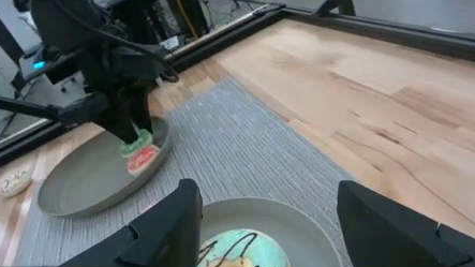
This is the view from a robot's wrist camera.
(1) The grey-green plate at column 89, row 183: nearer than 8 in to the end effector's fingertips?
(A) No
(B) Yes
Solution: A
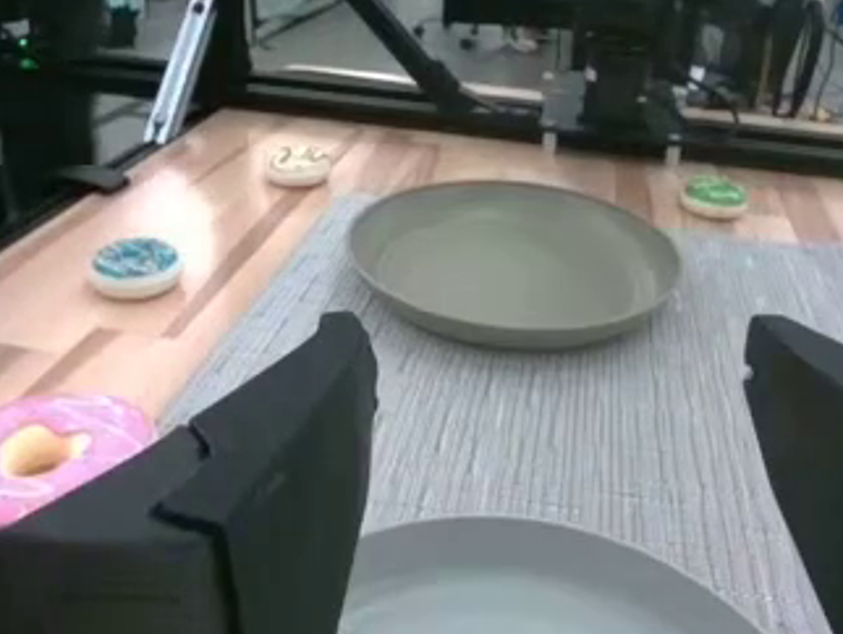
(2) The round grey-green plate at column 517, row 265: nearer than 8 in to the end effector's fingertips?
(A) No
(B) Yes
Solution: A
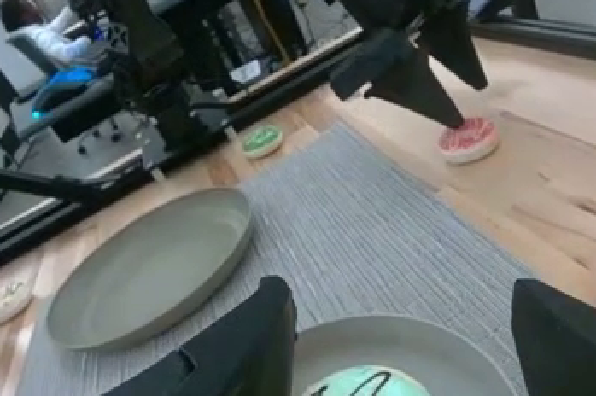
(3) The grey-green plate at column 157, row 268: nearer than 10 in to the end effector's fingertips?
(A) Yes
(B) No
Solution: B
